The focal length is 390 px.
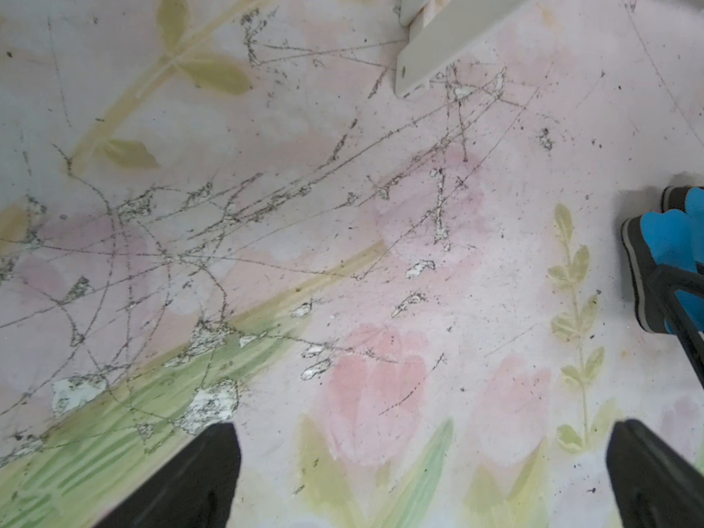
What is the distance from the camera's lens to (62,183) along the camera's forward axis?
7.24 inches

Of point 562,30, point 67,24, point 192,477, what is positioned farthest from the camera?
point 562,30

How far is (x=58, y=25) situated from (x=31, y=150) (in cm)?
4.8

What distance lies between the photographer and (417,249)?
21.7cm

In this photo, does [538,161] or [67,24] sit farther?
[538,161]

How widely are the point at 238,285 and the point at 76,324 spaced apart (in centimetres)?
6.3

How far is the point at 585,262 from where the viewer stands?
24.0 centimetres

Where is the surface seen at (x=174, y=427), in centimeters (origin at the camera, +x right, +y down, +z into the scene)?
(-7.8, 6.8, 20.6)

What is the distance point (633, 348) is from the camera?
257 millimetres

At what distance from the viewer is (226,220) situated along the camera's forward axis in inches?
7.75

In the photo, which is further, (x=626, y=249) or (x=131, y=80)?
(x=626, y=249)

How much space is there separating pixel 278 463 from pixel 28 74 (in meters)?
0.192

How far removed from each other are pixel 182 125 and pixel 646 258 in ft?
0.870

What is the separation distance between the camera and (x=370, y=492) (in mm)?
230

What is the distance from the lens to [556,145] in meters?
0.225

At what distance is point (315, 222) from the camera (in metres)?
0.205

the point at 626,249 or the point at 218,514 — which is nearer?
the point at 218,514

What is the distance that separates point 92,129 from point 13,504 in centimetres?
14.7

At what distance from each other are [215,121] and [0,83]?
0.075 meters

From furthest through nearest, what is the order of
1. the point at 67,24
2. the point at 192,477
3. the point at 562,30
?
the point at 562,30
the point at 67,24
the point at 192,477

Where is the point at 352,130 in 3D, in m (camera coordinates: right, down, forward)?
(0.002, -0.065, 0.201)

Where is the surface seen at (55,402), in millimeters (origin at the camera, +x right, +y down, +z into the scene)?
(-120, 52, 196)

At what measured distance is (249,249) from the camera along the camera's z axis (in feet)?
0.658
